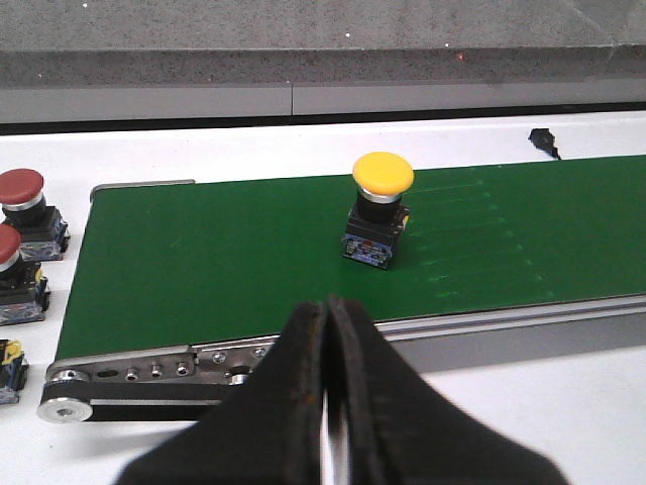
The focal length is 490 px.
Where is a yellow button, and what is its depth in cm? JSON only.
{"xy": [382, 172], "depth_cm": 29.9}
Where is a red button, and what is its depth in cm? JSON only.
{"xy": [21, 184], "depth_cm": 37.9}
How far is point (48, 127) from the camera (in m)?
0.56
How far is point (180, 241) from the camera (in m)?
0.35
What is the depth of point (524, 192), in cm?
41.5
